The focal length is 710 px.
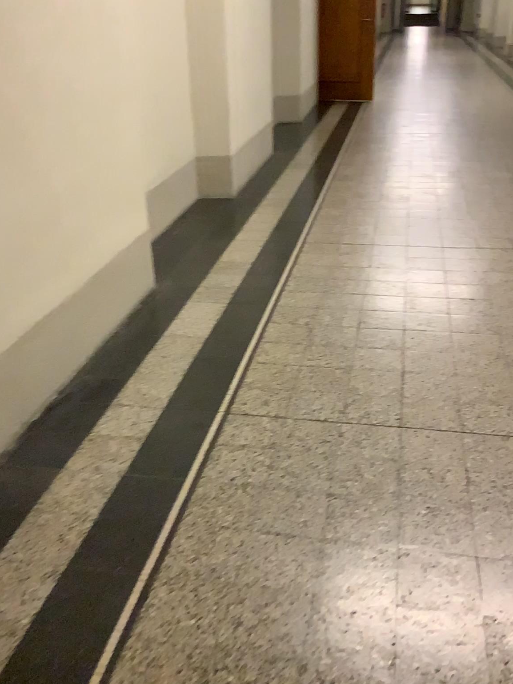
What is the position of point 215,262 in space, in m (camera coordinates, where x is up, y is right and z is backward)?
(0.45, -0.23, -4.02)

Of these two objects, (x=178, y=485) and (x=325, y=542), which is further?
(x=178, y=485)

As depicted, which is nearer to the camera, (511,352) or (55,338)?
(55,338)

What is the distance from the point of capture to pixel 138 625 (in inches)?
65.1

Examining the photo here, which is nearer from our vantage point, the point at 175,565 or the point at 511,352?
the point at 175,565

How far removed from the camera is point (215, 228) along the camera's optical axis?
464cm

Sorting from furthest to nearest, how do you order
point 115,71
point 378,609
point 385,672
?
point 115,71, point 378,609, point 385,672

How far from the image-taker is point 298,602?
66.6 inches

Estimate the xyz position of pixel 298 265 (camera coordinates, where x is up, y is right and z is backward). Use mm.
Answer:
(421, 233, -3905)

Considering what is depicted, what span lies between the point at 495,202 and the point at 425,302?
6.37ft

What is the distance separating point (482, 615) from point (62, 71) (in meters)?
2.23

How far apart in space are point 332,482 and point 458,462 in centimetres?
42

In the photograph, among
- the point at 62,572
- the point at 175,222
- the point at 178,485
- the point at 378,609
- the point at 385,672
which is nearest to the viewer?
the point at 385,672

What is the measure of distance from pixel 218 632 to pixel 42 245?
1.50 metres

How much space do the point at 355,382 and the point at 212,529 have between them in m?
0.96

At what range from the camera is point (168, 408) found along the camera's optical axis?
2.55 m

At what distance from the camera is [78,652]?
1.58 m

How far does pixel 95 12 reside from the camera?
2.79 m

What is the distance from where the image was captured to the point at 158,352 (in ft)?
9.70

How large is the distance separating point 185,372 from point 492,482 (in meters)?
1.24

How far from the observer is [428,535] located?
1.91 m

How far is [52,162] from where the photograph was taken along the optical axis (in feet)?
8.36

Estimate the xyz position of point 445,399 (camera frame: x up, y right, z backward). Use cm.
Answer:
(-21, 69, -256)
